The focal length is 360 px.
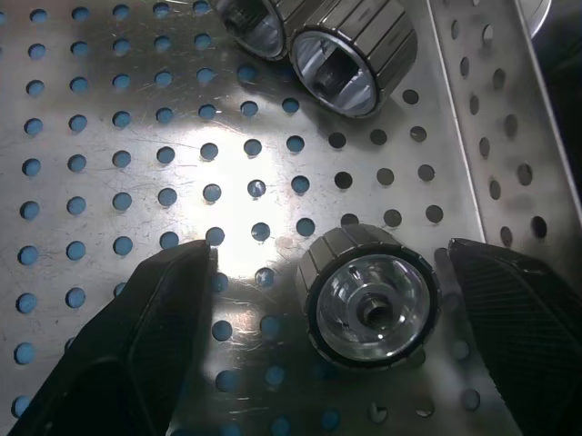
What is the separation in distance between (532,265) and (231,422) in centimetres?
8.6

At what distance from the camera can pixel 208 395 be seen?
0.101m

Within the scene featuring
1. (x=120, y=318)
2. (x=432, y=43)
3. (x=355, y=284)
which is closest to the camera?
(x=120, y=318)

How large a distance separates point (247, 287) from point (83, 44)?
105mm

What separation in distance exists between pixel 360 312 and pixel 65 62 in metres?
0.129

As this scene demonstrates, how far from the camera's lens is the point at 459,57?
0.124 meters

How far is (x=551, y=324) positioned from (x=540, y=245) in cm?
4.6

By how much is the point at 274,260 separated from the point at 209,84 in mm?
66

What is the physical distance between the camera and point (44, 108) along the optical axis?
119mm

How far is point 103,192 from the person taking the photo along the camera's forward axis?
0.373 ft

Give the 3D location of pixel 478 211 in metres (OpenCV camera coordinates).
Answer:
(0.062, -0.004, 0.118)

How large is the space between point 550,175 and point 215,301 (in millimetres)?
101

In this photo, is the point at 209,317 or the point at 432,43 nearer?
the point at 209,317

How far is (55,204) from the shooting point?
0.112 metres

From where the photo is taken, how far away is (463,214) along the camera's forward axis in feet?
0.387

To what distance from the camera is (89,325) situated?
6.2 cm

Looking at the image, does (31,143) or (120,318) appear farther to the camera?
(31,143)

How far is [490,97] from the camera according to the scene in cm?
11.4

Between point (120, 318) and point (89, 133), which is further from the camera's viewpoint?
point (89, 133)

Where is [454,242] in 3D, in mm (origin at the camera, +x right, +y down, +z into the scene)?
(45, 5, 99)

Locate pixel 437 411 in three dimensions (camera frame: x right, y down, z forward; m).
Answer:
(0.042, 0.055, 0.103)

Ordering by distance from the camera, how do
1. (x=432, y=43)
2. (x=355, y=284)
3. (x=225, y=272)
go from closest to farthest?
(x=355, y=284) → (x=225, y=272) → (x=432, y=43)

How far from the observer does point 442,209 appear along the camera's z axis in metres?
0.118
